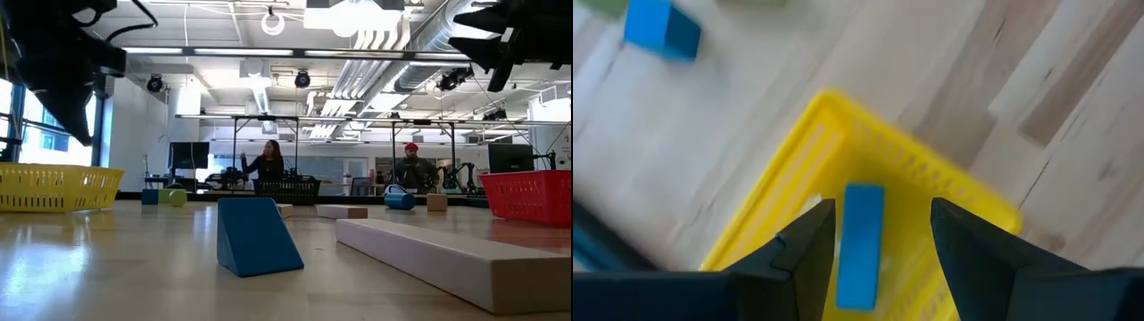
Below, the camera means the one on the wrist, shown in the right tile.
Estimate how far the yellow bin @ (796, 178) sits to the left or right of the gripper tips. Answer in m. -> 0.049 left
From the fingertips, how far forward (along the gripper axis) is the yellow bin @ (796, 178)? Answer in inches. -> 2.5
